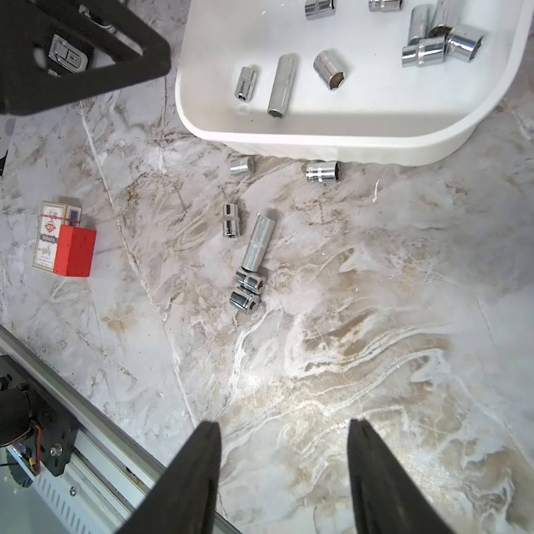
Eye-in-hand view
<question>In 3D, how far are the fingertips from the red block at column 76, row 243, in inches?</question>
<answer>15.5 in</answer>
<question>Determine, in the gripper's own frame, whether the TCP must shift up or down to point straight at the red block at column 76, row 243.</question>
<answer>down</answer>
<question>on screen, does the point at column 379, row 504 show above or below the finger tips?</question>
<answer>below</answer>
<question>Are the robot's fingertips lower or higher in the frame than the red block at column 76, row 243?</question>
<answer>lower</answer>
